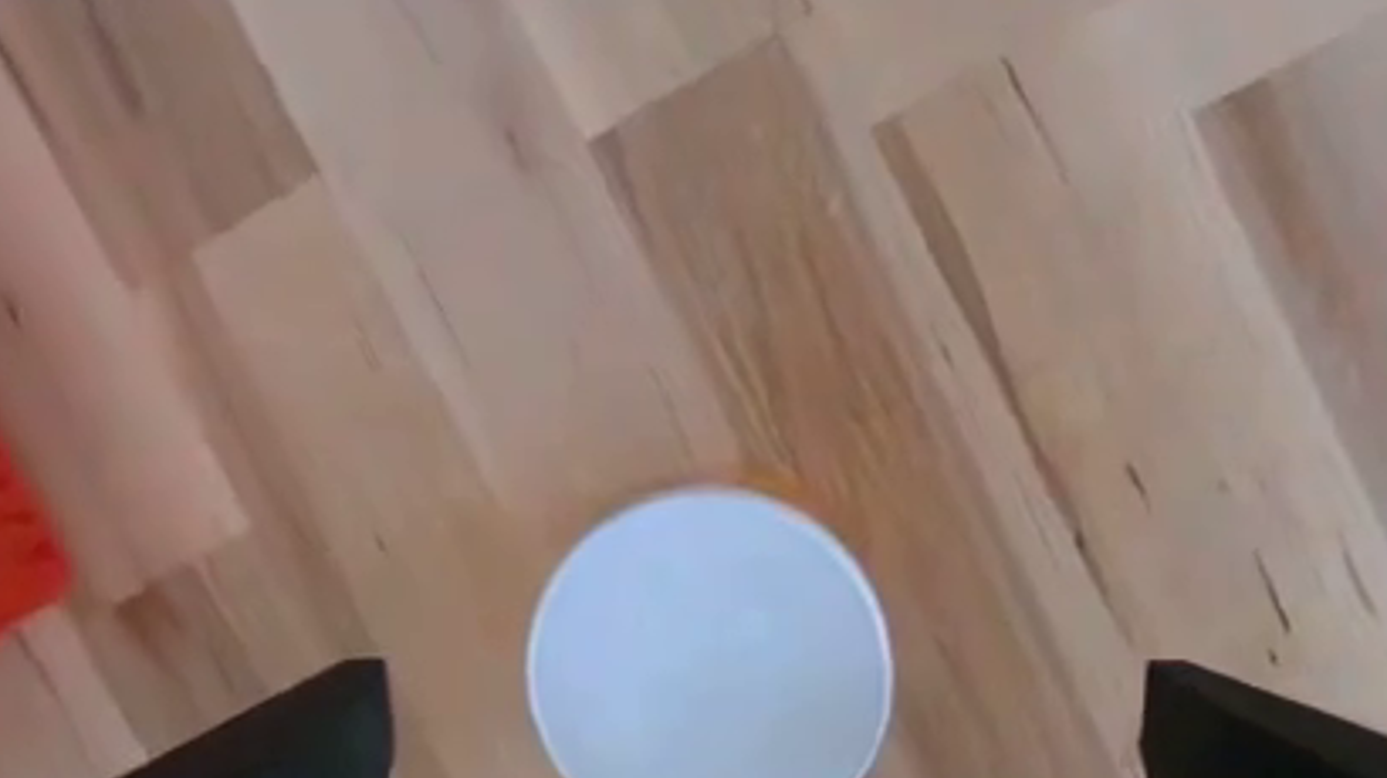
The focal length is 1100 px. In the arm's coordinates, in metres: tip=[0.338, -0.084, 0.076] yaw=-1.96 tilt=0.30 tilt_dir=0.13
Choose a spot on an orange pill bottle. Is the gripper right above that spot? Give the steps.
Orange pill bottle: pixel (712, 671)
Spot straight below the gripper: (793, 650)
Offset right in the image: about -0.010 m
Offset up in the image: about -0.003 m
Image right, in the arm's axes = (cos(yaw), sin(yaw)) = (cos(-1.96), sin(-1.96)) = (-0.379, -0.925)
Image up, in the arm's axes = (-sin(yaw), cos(yaw)) = (0.925, -0.379)
Move = offset right * image right + offset up * image up = -0.010 * (-0.379, -0.925) + (-0.003) * (0.925, -0.379) = (0.001, 0.010) m
Goal = tip + move = (0.338, -0.084) + (0.001, 0.010) = (0.339, -0.074) m
Length of the move = sqrt(0.001^2 + 0.010^2) = 0.010 m
Lined up (within 0.02 m)? 0.010 < 0.02, so yes
